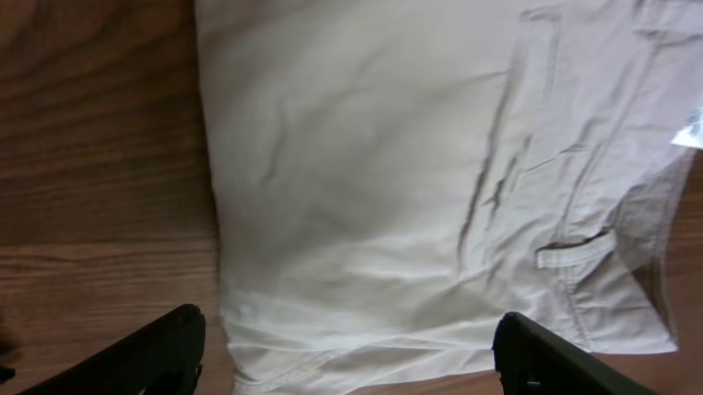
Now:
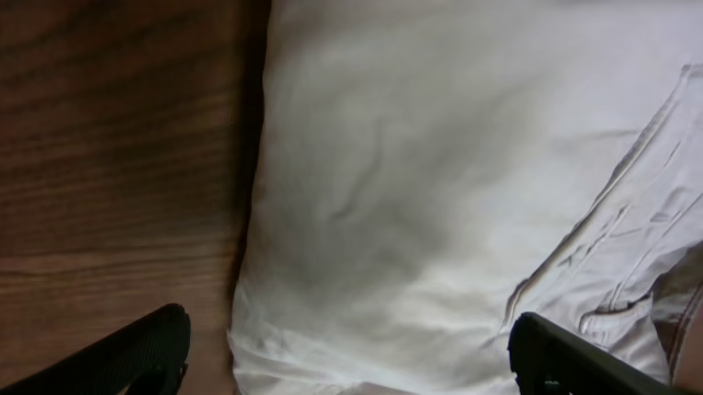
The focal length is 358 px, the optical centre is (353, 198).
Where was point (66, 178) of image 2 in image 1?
[102, 179]
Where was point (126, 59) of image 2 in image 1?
[157, 88]
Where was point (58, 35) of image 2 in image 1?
[110, 70]
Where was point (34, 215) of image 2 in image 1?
[73, 209]
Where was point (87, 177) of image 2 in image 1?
[118, 178]
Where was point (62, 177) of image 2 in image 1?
[98, 178]
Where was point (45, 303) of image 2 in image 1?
[72, 286]
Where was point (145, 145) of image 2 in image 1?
[166, 154]
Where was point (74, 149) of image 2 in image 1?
[110, 156]
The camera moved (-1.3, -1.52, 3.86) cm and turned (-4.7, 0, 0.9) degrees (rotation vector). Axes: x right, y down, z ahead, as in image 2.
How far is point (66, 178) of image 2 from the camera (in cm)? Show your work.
In image 1: (102, 179)
Lens distortion: small
With the camera's turn undone = (102, 179) rotated by (4.7, 0, -0.9) degrees = (100, 153)
Parallax in x = 100 - 66 = 34 px
Pixels from centre = 100 - 353 = -253 px
Depth = (focal length * move right - pixels from centre * move ahead) / parallax = (358 * (-1.3) - (-253) * 3.86) / 34 = (-465.4 - (-976.58)) / 34 = 511.18 / 34 = 15.0 cm
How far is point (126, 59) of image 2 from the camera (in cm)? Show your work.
In image 1: (157, 88)
Lens distortion: small
With the camera's turn undone = (157, 88) rotated by (4.7, 0, -0.9) degrees = (149, 58)
Parallax in x = 149 - 126 = 23 px
Pixels from centre = 149 - 353 = -204 px
Depth = (focal length * move right - pixels from centre * move ahead) / parallax = (358 * (-1.3) - (-204) * 3.86) / 23 = (-465.4 - (-787.44)) / 23 = 322.04 / 23 = 14.0 cm
